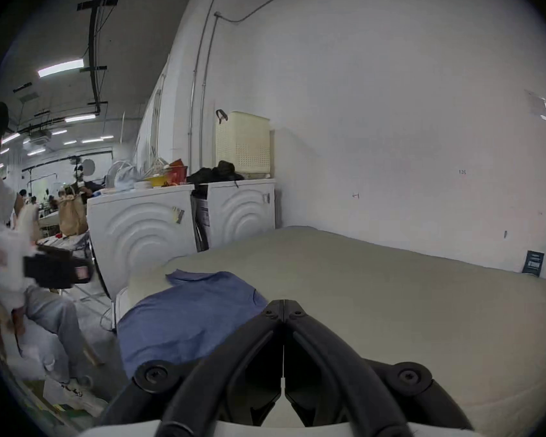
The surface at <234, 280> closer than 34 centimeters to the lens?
no
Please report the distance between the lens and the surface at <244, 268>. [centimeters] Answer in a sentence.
The range from the camera to the surface at <244, 268> is 72.2 centimeters.
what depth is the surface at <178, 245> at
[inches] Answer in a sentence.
The camera is separated from the surface at <178, 245> by 34.9 inches.
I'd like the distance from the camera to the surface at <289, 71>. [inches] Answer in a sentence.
The depth of the surface at <289, 71> is 48.4 inches.
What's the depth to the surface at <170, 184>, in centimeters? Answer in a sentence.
The surface at <170, 184> sits 87.3 centimeters from the camera.
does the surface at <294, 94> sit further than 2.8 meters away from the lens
no
